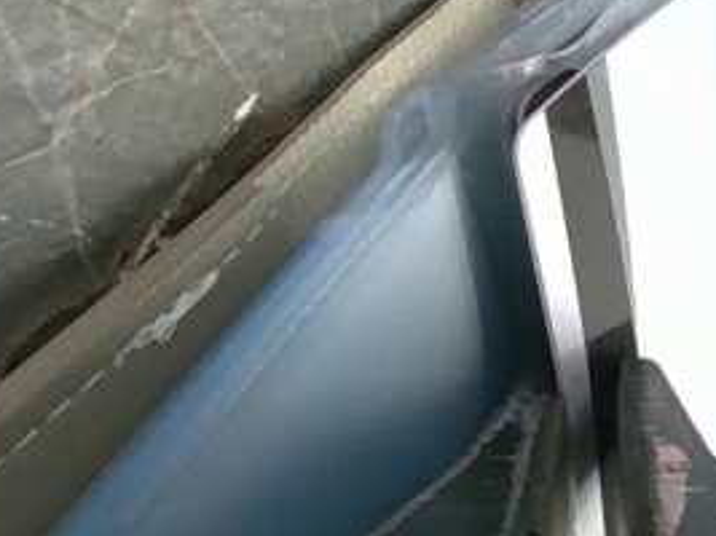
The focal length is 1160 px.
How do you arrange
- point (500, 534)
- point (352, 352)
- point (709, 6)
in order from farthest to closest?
point (709, 6), point (352, 352), point (500, 534)

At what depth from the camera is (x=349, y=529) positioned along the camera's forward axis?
12.3 cm

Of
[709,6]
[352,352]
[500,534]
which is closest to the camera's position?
[500,534]

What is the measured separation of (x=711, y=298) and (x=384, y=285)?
0.059 meters

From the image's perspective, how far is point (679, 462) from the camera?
10.2cm

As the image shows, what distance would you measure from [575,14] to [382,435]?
0.170 feet

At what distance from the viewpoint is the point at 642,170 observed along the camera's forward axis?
0.137 metres

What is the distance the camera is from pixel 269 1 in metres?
0.107

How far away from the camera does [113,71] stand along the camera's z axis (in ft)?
0.320

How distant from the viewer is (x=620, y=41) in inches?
5.07

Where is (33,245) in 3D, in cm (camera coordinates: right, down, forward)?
(-2.4, -0.2, 9.7)

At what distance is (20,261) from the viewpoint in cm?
9.6

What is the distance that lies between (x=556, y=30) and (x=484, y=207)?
0.022 m

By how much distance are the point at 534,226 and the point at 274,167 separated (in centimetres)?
3.0

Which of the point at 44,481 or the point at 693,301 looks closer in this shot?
the point at 44,481

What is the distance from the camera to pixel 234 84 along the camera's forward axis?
0.107 metres

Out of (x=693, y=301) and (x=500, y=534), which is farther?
(x=693, y=301)

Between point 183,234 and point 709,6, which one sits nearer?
point 183,234

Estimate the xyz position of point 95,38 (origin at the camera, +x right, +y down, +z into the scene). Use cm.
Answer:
(-2.0, -1.8, 9.6)

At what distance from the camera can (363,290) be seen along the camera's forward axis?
0.390 ft

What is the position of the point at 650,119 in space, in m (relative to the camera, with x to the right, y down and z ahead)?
(0.035, -0.018, 0.136)

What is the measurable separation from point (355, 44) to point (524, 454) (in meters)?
0.043
